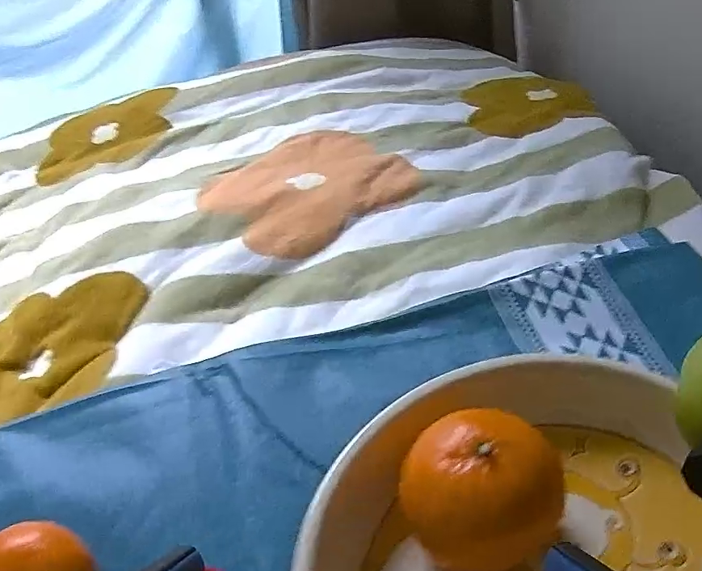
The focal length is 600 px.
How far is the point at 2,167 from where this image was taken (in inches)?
39.70

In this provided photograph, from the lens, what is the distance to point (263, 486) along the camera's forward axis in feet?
0.82

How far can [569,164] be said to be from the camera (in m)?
0.75

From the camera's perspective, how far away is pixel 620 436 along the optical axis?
0.24m

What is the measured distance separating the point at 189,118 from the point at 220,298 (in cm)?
47.6

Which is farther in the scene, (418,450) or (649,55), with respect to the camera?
(649,55)

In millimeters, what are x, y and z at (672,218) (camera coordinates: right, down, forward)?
(374, -95, 640)

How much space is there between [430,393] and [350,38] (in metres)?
1.26

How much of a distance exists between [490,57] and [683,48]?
410 millimetres

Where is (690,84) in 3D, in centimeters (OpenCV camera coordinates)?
(53.9, -35.9, 84.0)

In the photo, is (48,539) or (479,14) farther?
(479,14)

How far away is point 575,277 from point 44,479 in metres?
0.31

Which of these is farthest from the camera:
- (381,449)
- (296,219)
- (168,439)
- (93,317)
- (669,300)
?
(296,219)

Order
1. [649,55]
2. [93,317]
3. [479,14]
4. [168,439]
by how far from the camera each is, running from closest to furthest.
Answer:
[168,439] → [93,317] → [649,55] → [479,14]

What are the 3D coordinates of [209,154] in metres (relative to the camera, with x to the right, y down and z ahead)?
(-0.214, -0.207, 0.895)

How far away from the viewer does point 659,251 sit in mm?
339

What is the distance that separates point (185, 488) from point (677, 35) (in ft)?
3.21

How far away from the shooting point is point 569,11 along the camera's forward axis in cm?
109.4

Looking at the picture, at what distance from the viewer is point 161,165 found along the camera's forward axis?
89.7 cm

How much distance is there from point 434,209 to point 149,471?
1.774 ft

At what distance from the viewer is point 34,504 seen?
0.26 m

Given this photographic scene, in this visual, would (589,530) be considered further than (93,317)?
No

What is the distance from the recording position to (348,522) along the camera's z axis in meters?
0.21
